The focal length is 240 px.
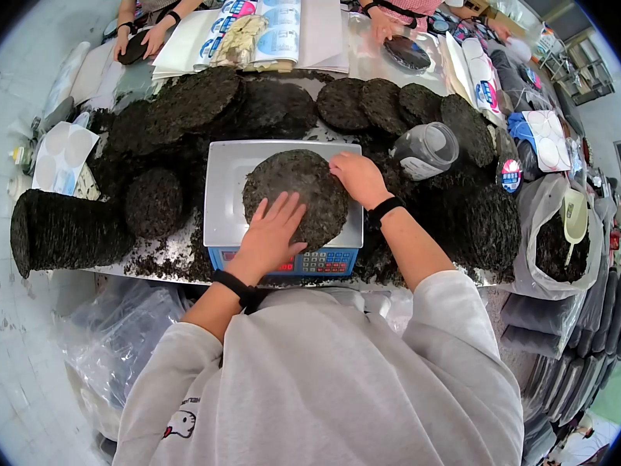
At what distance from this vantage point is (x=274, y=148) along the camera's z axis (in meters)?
0.48

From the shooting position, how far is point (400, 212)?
1.224 ft

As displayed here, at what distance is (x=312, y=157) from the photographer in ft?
1.52

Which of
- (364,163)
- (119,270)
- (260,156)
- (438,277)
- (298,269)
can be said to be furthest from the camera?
(119,270)

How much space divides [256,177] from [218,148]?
0.12 metres

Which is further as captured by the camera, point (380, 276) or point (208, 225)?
point (380, 276)

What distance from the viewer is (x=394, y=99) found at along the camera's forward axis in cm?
64.4

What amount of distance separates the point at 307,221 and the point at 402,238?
0.612 ft

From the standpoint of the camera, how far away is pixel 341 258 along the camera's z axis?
0.54 m

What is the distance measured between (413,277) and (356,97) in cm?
58.5

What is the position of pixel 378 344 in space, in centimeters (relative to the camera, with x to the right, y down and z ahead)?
(8.6, 13.7, 26.5)

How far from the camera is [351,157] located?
421 mm

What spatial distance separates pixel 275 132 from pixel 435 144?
460 millimetres

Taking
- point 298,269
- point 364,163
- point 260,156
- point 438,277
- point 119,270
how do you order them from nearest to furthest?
point 438,277 → point 364,163 → point 260,156 → point 298,269 → point 119,270

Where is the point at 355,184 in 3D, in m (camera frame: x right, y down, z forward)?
(0.079, -0.085, 0.406)

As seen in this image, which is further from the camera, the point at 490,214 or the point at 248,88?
the point at 248,88

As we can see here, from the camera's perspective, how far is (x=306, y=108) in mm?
654

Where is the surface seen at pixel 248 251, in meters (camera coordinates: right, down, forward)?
(-0.102, 0.029, 0.382)

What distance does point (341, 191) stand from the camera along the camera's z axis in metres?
0.47

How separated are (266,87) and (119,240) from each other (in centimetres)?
64.1

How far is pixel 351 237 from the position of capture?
1.663ft

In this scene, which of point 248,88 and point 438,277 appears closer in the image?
point 438,277

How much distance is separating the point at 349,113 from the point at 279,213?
0.42m
